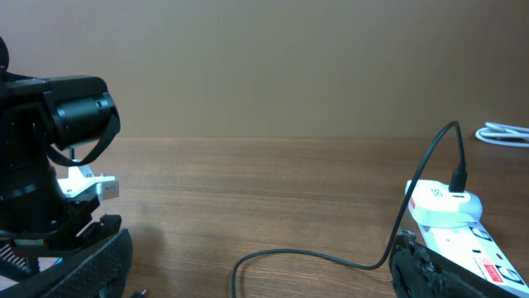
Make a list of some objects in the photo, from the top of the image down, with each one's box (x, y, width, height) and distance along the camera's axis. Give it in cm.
white coiled cable: [475, 123, 54, 24]; 53.7 cm
black cable: [449, 125, 19, 68]; 31.0 cm
white power strip: [408, 180, 121, 117]; 30.2 cm
white power adapter: [408, 180, 75, 48]; 30.5 cm

